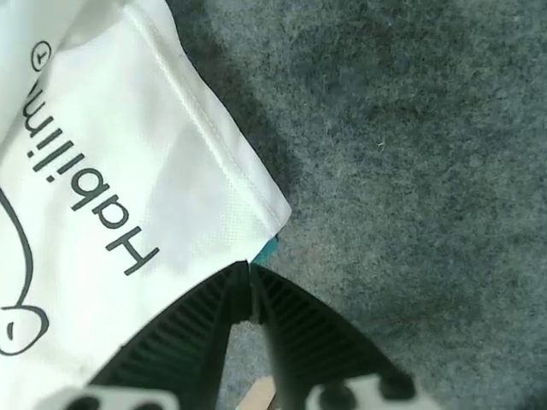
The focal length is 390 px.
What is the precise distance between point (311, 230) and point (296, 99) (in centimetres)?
7.5

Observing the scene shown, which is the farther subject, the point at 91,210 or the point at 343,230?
the point at 343,230

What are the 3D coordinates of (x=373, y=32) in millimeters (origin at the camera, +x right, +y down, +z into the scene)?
(52, -90, 200)

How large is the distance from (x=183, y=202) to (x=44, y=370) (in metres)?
0.11

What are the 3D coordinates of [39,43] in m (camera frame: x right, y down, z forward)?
(-0.087, -0.060, 0.144)

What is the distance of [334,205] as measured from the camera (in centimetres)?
22.3

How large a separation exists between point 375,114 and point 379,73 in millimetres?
21

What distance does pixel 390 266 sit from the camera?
23.3 cm

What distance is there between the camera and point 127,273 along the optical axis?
0.17 m

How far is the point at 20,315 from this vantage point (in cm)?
17.3

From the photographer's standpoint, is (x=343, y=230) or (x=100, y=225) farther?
(x=343, y=230)

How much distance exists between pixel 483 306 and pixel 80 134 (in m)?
0.24

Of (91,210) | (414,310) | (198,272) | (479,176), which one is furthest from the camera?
(414,310)

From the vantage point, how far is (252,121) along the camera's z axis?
212 millimetres

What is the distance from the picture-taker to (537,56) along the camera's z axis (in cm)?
20.1

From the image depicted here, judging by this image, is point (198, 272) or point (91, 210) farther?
point (198, 272)

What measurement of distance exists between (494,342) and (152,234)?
22.0 cm

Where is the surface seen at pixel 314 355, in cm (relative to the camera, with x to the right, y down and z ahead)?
(0.9, 3.3, 8.6)

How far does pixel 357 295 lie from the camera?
238 mm

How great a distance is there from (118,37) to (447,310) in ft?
0.76

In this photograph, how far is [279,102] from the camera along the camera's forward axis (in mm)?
209

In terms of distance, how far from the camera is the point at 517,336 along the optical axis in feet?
0.80

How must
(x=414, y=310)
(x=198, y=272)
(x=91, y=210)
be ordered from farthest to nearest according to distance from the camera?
(x=414, y=310) → (x=198, y=272) → (x=91, y=210)
